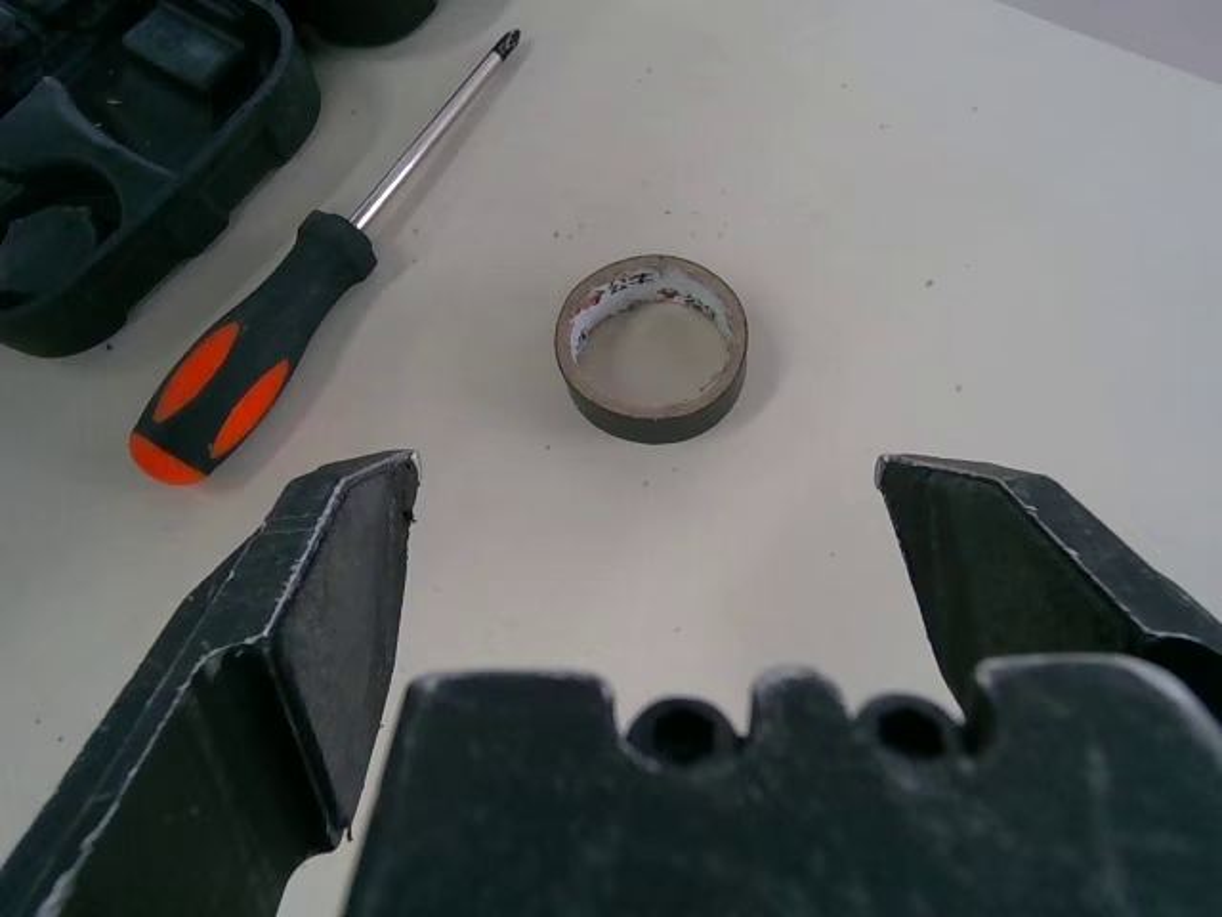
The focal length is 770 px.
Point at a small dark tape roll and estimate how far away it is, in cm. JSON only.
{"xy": [646, 277], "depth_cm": 22.0}
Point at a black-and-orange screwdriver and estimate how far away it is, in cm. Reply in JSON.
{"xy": [226, 383], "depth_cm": 21.3}
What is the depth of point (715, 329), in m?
0.221
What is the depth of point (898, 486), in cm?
10.1
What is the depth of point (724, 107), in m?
0.255
